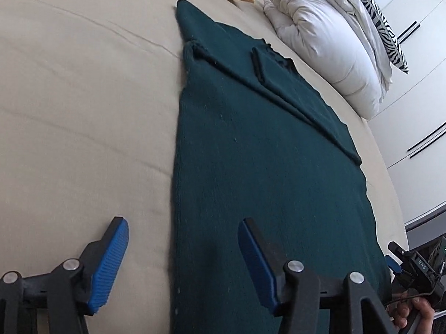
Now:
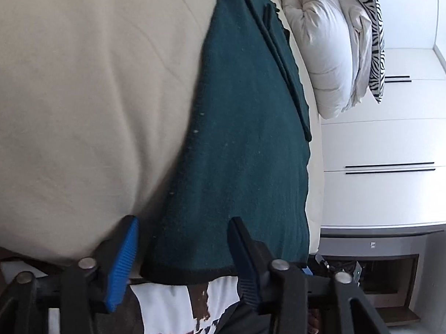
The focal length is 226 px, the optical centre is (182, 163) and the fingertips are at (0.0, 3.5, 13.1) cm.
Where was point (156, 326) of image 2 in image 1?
out of view
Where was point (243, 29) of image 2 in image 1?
[227, 112]
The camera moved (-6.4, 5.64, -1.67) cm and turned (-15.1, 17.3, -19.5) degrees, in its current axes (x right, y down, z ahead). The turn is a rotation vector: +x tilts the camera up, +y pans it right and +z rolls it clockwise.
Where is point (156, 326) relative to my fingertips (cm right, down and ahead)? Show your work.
Same point in image 1: out of view, so can't triangulate
Depth ≈ 15.9 cm
Right of the camera ≈ -2.3 cm
Down from the camera ≈ 14.3 cm
From the fingertips = (right, down, depth) - fingertips = (-2.3, 14.3, 15.9) - (0.0, 3.5, 13.1) = (-2.3, 10.8, 2.8) cm
Would closing now pinch that exact spot? no
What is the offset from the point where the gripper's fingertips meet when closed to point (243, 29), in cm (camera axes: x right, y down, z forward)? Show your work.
Same point in image 1: (227, 112)
Lens distortion: too large to triangulate
Depth ≈ 19.7 cm
Right of the camera ≈ 6.4 cm
Down from the camera ≈ -13.9 cm
From the fingertips = (right, down, depth) - fingertips = (6.4, -13.9, 19.7) - (0.0, 3.5, 13.1) = (6.4, -17.4, 6.6) cm
Would closing now pinch that exact spot? no
